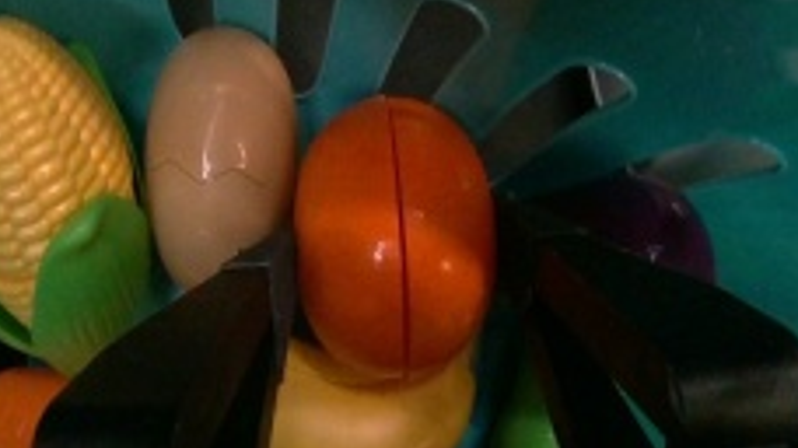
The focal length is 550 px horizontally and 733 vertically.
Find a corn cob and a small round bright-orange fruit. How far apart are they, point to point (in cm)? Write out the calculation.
Corn cob: at (26, 134), depth ≈ 10.9 cm
Small round bright-orange fruit: at (393, 201), depth ≈ 12.7 cm
Gap across the image ≈ 7.6 cm
Depth gap = 12.7 − 10.9 = 1.8 cm
Straight-line distance = √(gap across the image² + depth gap²) = √(7.6² + 1.8²) = 7.8 cm
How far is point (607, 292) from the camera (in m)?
0.092
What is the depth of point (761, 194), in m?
0.119
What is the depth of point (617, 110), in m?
0.119
